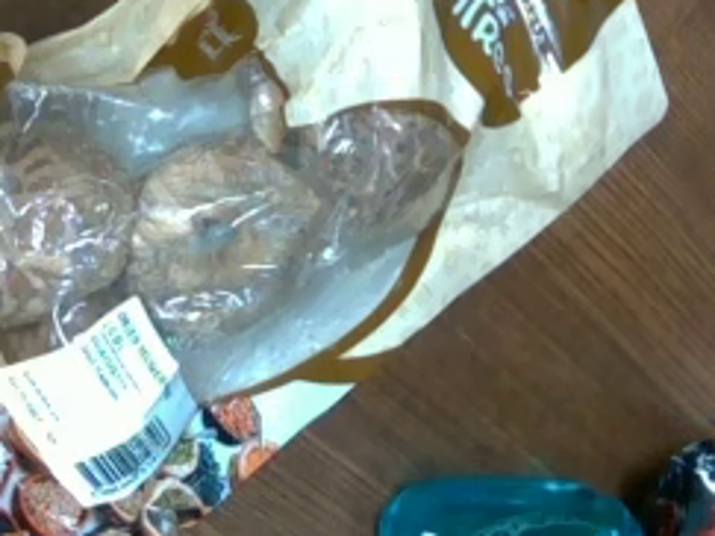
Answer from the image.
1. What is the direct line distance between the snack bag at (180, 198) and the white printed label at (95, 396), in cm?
4.9 cm
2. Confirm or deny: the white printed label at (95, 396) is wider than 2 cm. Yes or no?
yes
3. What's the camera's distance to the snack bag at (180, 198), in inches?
8.3 in
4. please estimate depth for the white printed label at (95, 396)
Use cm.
21.7 cm
